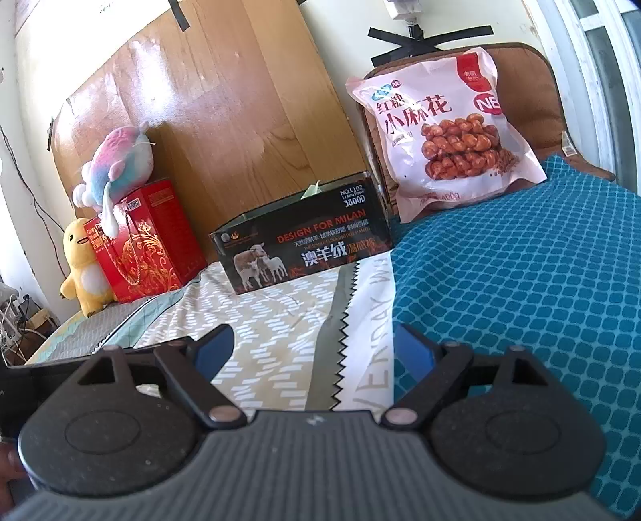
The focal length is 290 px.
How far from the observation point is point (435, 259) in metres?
0.243

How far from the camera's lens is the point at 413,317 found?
18.6 cm

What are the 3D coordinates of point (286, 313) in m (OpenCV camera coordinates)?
(-0.023, 0.052, 0.273)

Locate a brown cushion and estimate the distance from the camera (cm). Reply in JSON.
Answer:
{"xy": [521, 72], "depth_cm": 33.6}

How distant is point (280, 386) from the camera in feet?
0.590

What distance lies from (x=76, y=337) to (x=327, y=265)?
0.508m

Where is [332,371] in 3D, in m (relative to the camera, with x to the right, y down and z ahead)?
(0.013, 0.073, 0.181)

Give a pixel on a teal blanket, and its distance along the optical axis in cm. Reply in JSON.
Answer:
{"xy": [521, 281], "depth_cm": 17.6}

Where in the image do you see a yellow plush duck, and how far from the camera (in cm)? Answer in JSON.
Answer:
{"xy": [84, 269], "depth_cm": 52.5}

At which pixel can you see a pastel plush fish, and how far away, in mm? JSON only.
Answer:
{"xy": [116, 168], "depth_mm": 409}

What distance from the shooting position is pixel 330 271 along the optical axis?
12.87 inches

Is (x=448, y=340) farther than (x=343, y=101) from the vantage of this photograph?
No

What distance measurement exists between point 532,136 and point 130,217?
28.48 inches

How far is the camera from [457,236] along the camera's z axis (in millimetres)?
271

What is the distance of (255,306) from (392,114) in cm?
30.1

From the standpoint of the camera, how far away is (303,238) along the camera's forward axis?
33.0cm

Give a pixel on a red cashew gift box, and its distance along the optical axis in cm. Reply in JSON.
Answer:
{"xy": [148, 241], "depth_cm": 48.4}

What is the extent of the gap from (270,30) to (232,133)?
198 millimetres

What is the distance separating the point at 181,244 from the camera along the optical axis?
0.530 m

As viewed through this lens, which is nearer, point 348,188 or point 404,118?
point 348,188

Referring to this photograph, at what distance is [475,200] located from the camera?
32.2 cm

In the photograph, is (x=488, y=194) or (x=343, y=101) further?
(x=343, y=101)
